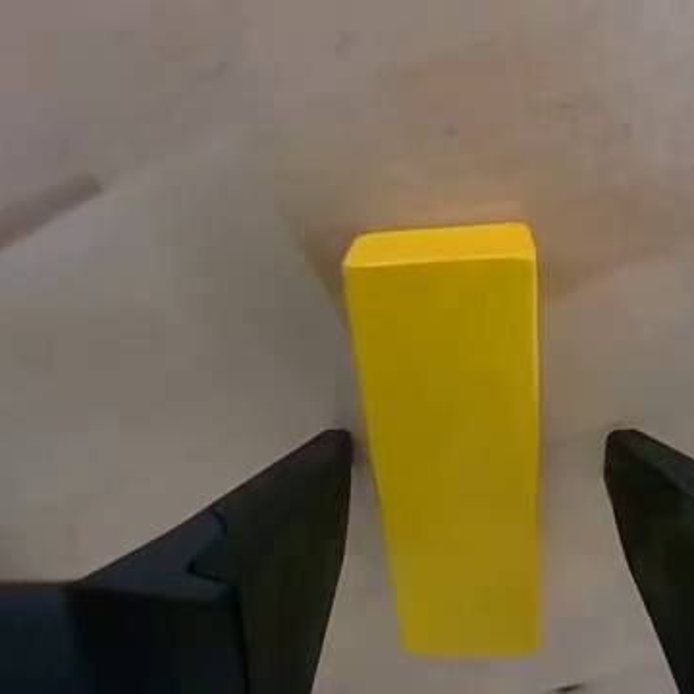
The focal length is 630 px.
Looking through the wrist camera, do I go up or down to face the yellow bar at 444,434 head-on?
Up
How far off is the yellow bar at 444,434 from whoever took this picture? In centimeters, please. A rough figure will do. Say it as you would aloud.
Nine centimetres
